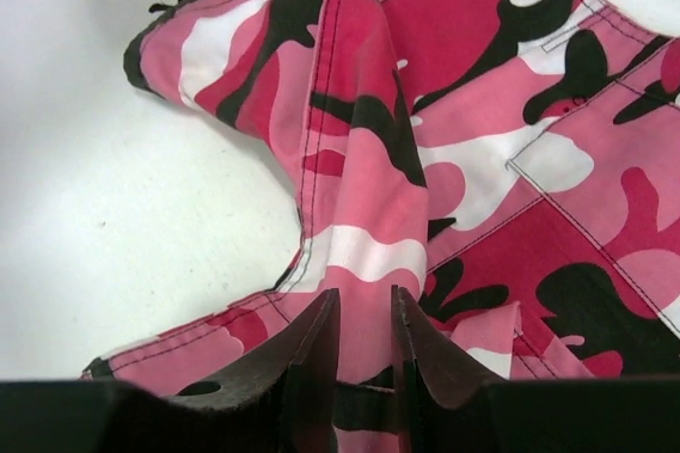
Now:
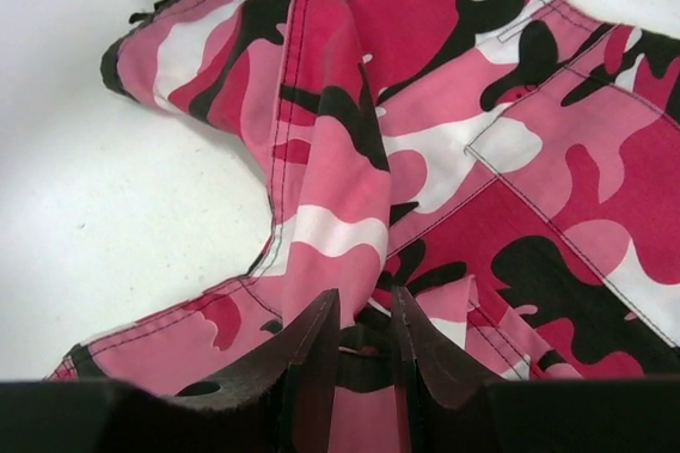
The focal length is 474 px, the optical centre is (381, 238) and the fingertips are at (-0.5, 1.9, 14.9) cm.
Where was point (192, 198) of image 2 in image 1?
[217, 201]
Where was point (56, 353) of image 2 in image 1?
[73, 357]
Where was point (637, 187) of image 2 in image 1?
out of view
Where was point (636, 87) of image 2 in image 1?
out of view
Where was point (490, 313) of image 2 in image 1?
[534, 342]
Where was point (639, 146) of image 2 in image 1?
out of view
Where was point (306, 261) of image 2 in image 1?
[344, 282]
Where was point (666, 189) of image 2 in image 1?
out of view
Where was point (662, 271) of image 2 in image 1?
out of view
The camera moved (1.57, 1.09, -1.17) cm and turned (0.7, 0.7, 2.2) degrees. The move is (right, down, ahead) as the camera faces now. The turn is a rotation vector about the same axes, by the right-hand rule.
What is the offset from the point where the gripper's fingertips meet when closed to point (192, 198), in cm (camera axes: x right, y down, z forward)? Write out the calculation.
Same point in image 1: (217, 201)
Lens distortion: small, but the shift is too small to rely on once the turn is undone
Depth by eye ≈ 31.3 cm
Right of the camera = (x - centre x) × depth / focal length = (192 - 381) × 31.3 / 474 = -12.5 cm
Down from the camera = (y - centre y) × depth / focal length = (198 - 238) × 31.3 / 474 = -2.6 cm
From the fingertips = (right, down, depth) - fingertips = (-12.5, -2.6, 31.3) - (-0.5, 1.9, 14.9) = (-12.0, -4.5, 16.4) cm
If I closed now, would that point be between the fingertips? no
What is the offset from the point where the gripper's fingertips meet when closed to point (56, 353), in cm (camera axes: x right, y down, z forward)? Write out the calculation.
Same point in image 1: (73, 357)
Lens distortion: small
Without the rotation = (73, 357) rotated by (-0.7, -0.7, -2.2) degrees = (69, 376)
Shift in y = 376 - 353 = 23 px
Pixels from centre = 376 - 238 = 138 px
Depth = (focal length × move down - pixels from centre × move ahead) / shift = (474 × 1.09 - 138 × (-1.17)) / 23 = (516.66 - (-161.46)) / 23 = 678.12 / 23 = 29.5 cm
Right of the camera ≈ -20.5 cm
Down from the camera ≈ 7.2 cm
From the fingertips = (right, down, depth) - fingertips = (-20.5, 7.2, 29.5) - (-0.5, 1.9, 14.9) = (-20.0, 5.3, 14.6) cm
If I closed now, would that point be between the fingertips? no
